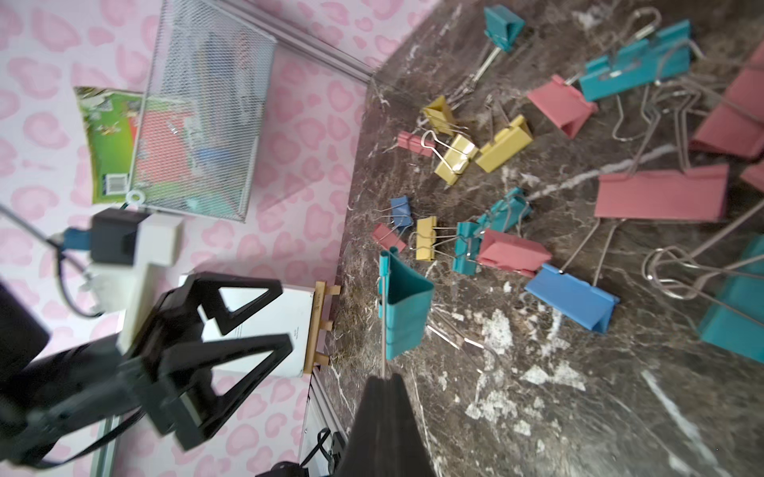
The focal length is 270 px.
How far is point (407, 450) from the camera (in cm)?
6.2
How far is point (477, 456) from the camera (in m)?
0.247
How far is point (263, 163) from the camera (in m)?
0.626
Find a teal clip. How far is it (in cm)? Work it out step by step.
Pixel: (406, 307)
Opposite edges: (379, 304), (431, 303)
Size in pixels = √((431 − 379)² + (304 − 303)²) = 52 px
Physical size ≈ 2.4 cm
Distance = focal length × physical size ÷ size in pixels = 270 × 2.4 ÷ 52 = 12.5 cm
